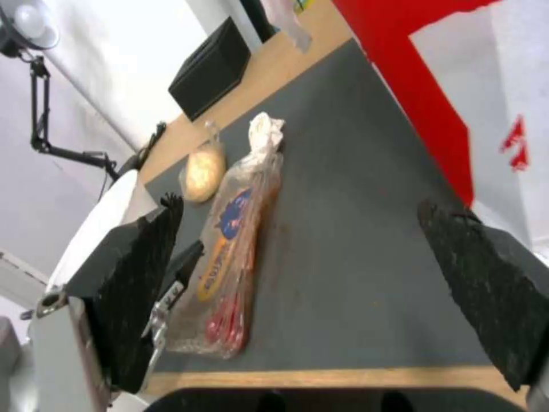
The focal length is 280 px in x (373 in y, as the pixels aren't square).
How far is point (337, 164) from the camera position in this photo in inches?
12.56

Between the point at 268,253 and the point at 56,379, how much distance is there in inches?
10.38

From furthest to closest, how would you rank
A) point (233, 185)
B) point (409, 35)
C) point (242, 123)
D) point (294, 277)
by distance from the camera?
point (242, 123)
point (233, 185)
point (294, 277)
point (409, 35)

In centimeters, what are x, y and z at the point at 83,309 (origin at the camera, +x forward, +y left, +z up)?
(6.7, 4.7, -1.9)

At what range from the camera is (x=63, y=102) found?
98.1 centimetres

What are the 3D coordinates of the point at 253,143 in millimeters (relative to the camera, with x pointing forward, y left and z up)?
(407, 32, 70)

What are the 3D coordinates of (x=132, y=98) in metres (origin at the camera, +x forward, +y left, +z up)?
(0.986, 0.508, 0.291)

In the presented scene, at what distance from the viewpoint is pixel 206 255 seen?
0.328 meters

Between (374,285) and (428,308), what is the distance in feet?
0.135

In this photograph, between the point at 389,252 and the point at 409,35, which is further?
the point at 389,252

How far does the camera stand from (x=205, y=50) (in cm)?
69.3

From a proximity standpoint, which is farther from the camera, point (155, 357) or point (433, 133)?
point (155, 357)

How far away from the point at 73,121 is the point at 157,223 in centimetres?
116.9

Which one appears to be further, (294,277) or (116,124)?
(116,124)

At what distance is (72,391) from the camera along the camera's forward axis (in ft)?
0.182

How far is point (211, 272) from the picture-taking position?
0.305 metres

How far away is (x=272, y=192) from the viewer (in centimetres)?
35.9

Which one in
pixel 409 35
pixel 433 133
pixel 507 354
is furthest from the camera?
pixel 433 133

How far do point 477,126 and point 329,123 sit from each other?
0.777 feet

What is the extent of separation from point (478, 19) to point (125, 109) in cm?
113.3

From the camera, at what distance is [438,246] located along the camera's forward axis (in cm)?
10.2

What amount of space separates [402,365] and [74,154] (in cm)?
106.3

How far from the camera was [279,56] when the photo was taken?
24.12 inches
